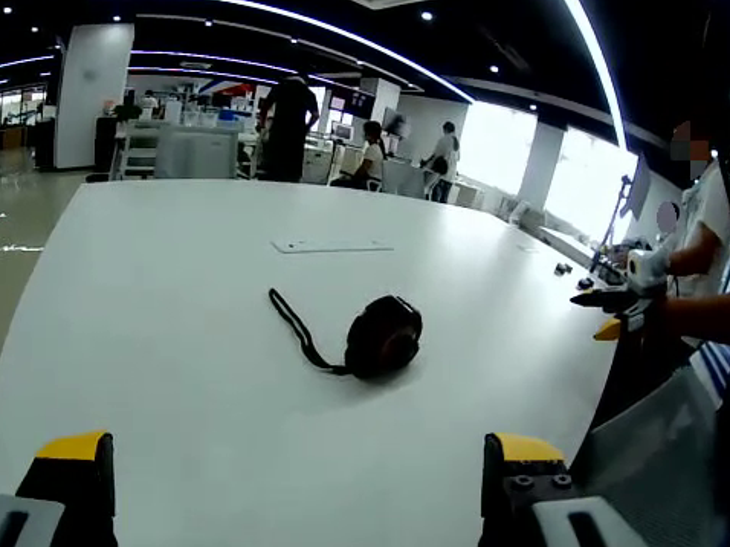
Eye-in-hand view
> What's the camera depth reading for the surface at (115, 347) in inches?
10.2 in
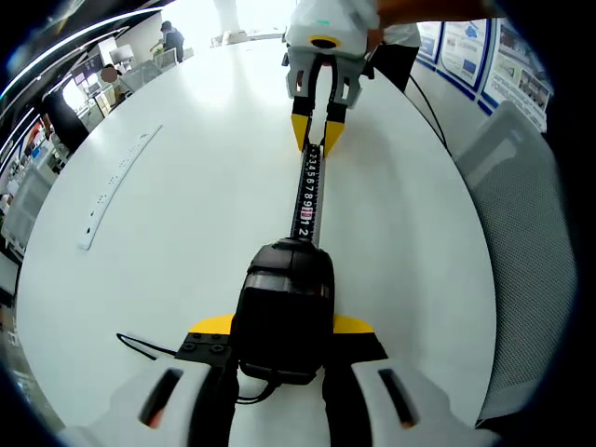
> What's the camera depth reading for the surface at (334, 223) in inches?
7.5 in
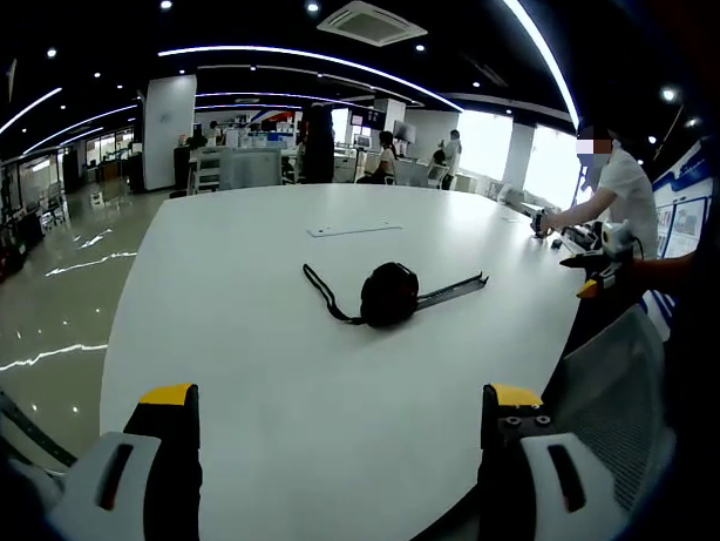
> What's the camera depth reading for the surface at (480, 94) in inches?
142.0 in
